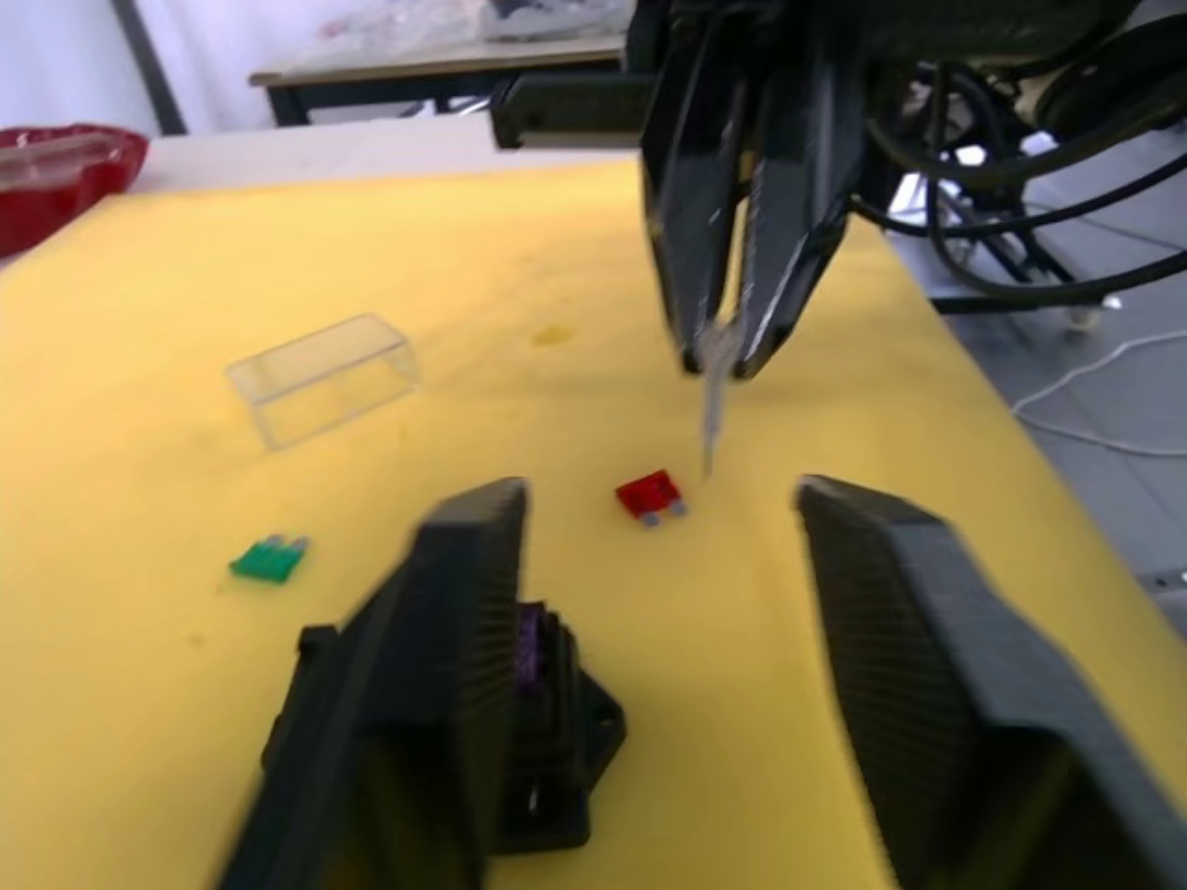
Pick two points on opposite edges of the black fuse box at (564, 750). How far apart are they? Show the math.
Real size ~ 4.5 cm
Edge pixels: (556, 847), (575, 638)
Size in pixels = sqrt((575 - 556)**2 + (847 - 638)**2) = 210 px
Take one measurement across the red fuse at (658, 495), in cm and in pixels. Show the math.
Real size ~ 1.9 cm
Edge pixels: (627, 510), (676, 487)
Size in pixels = sqrt((676 - 627)**2 + (510 - 487)**2) = 54 px
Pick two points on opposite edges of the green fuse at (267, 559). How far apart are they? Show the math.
Real size ~ 2.3 cm
Edge pixels: (232, 559), (301, 559)
Size in pixels = 301 - 232 = 69 px
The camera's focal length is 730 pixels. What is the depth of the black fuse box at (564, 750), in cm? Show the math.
Distance from the camera = focal length * real size / size in pixels = 730 * 4.5 / 210 = 15.6 cm
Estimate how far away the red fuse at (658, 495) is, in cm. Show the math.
Distance from the camera = focal length * real size / size in pixels = 730 * 1.9 / 54 = 25.7 cm
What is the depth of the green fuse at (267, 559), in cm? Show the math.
Distance from the camera = focal length * real size / size in pixels = 730 * 2.3 / 69 = 24.3 cm
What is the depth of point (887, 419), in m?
0.264
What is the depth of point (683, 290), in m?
0.109
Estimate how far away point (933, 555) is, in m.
0.070
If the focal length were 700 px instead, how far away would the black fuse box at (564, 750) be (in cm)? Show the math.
Distance from the camera = focal length * real size / size in pixels = 700 * 4.5 / 210 = 15.0 cm
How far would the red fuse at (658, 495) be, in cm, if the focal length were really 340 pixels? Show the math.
Distance from the camera = focal length * real size / size in pixels = 340 * 1.9 / 54 = 12.0 cm
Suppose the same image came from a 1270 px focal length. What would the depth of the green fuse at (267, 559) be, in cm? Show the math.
Distance from the camera = focal length * real size / size in pixels = 1270 * 2.3 / 69 = 42.3 cm
